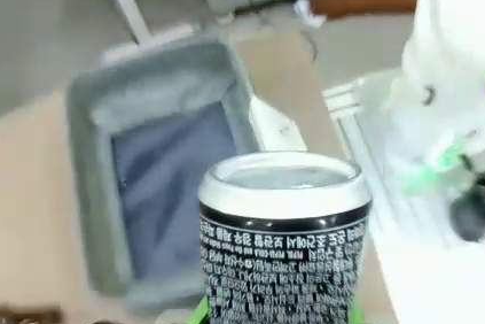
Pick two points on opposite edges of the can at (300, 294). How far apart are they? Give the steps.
Actual span: about 3.7 cm
Opposite edges: (206, 294), (353, 294)
Apparent span = 353 - 206 = 147 px
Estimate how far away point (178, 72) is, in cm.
48.7
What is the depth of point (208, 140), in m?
0.493
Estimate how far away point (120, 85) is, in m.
0.483
